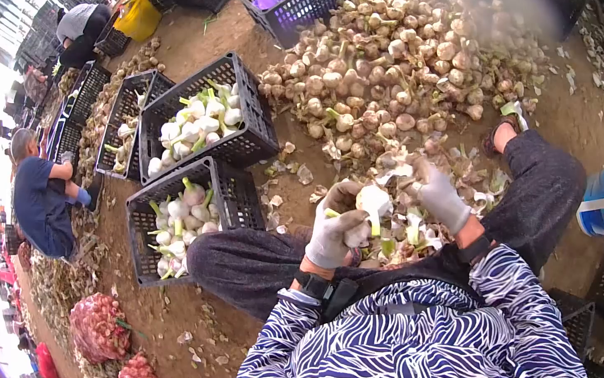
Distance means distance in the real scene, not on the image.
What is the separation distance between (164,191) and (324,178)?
1.672ft

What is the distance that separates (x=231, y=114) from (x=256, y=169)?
204 millimetres

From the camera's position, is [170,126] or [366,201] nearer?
[366,201]

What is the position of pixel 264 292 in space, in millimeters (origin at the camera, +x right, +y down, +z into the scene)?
(-69, 179, 413)

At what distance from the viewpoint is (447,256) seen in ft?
1.163

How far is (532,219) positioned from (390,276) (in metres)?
0.260

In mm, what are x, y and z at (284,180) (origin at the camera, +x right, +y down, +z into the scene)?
(-56, -27, 802)

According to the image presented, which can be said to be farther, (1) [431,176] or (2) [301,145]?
(2) [301,145]

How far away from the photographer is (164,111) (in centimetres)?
81.9

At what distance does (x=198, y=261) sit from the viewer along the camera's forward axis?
40.6cm

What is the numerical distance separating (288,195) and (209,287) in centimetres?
43.9

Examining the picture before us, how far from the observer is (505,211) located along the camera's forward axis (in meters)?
0.338

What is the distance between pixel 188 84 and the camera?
0.739 metres

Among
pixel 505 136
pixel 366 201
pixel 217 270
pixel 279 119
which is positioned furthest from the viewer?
pixel 279 119

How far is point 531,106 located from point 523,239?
607 mm

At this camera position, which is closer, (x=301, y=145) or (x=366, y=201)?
(x=366, y=201)

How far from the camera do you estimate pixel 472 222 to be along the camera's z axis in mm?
319

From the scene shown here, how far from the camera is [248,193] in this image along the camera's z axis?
78.1 cm

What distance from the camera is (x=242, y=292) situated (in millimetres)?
407

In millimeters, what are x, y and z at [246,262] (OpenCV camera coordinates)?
(-99, 129, 425)

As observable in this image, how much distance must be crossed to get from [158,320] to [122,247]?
1.277 ft

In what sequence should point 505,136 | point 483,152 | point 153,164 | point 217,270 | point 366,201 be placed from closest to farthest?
point 366,201, point 217,270, point 505,136, point 483,152, point 153,164

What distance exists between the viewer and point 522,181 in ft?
1.099
